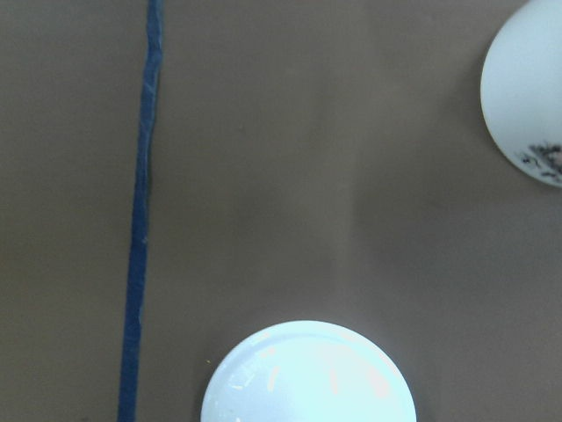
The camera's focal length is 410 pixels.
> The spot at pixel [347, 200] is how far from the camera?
roughly 20.9 centimeters
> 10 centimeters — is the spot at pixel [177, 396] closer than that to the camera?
nope
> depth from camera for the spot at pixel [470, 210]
roughly 20.6 centimeters
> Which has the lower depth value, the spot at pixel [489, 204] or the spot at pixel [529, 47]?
the spot at pixel [529, 47]
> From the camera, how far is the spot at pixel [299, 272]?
roughly 21.3 centimeters
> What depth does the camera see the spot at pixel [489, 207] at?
roughly 20.5 centimeters
